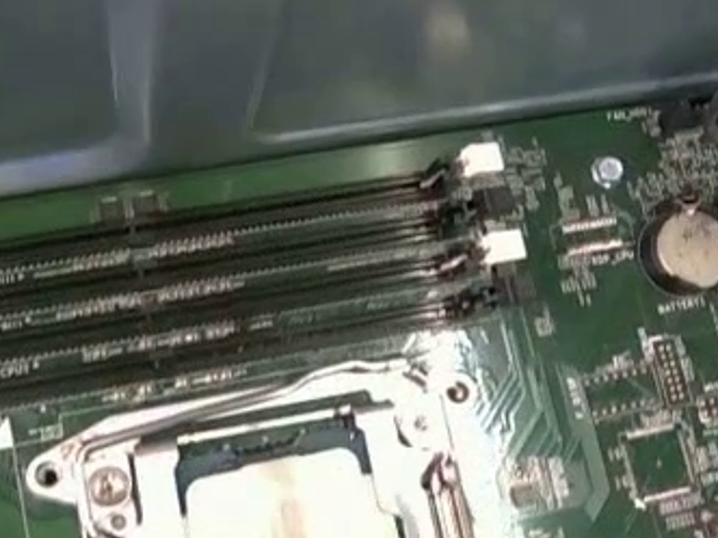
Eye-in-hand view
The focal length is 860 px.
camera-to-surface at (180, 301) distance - 7.4 inches
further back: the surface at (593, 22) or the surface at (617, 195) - the surface at (617, 195)
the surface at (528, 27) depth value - 6.8 inches
